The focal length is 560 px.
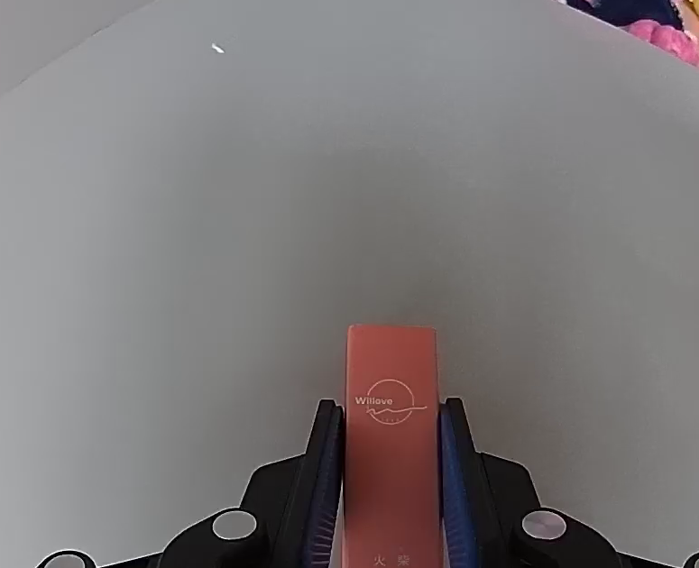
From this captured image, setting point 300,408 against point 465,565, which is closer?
point 465,565

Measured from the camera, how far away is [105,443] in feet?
0.44

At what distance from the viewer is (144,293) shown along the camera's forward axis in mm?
163

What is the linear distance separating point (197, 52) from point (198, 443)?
18.7cm

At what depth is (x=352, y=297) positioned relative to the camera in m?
0.17

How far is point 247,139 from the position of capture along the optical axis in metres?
0.21

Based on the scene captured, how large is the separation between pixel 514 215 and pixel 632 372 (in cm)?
7.1

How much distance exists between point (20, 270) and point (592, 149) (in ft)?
0.76

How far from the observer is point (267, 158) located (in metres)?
0.20

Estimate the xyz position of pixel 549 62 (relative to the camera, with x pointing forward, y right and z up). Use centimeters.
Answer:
(26.4, 10.4, 11.8)

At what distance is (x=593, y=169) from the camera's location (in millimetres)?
215

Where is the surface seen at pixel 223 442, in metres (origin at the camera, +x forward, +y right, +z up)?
(0.138, -0.033, -0.041)

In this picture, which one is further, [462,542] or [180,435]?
[180,435]

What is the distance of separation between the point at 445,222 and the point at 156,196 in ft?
0.33

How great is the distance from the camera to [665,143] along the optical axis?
23.4 cm

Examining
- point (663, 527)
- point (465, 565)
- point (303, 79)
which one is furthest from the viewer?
point (303, 79)

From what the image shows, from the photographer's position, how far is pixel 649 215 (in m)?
0.20
